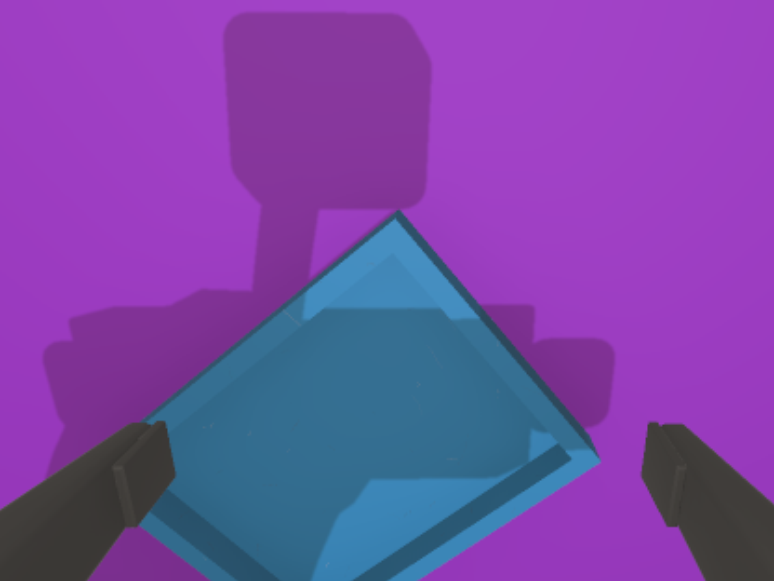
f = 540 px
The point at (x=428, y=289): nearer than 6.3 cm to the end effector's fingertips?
Yep

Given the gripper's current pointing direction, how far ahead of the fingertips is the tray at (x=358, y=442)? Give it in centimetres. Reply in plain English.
To be level with the tray at (x=358, y=442), the gripper must still advance 4.6 cm.

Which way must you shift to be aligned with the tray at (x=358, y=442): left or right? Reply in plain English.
The tray at (x=358, y=442) is positioned to the gripper's left.

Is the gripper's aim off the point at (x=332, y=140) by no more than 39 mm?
Nope

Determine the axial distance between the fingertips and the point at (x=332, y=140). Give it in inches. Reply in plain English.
Along the gripper's pointing direction, the point at (x=332, y=140) lies ahead of the fingertips by 1.9 in.

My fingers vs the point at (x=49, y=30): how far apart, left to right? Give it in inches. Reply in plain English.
Centering the tool tip on the point at (x=49, y=30) calls for a sideways translation of 3.6 in left.

